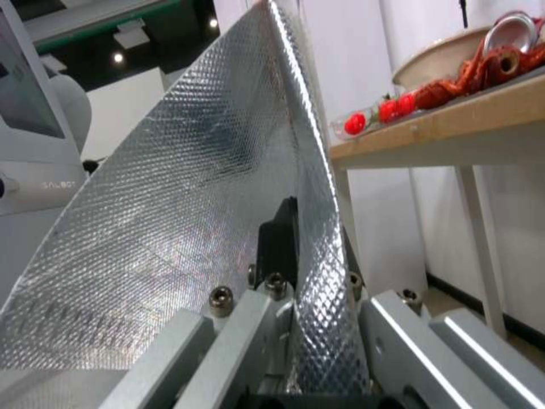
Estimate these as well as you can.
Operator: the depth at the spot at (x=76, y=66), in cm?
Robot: Looks like 474.4 centimetres.
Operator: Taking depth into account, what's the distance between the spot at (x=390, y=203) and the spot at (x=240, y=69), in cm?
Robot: About 142.3 centimetres apart.
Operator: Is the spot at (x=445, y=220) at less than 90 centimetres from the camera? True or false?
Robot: False
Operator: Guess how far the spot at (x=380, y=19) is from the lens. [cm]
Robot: Somewhere near 134.0 centimetres.
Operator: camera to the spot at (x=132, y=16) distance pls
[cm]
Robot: The depth is 351.8 centimetres.
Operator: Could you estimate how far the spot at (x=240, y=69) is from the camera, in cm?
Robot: Approximately 15.8 centimetres.
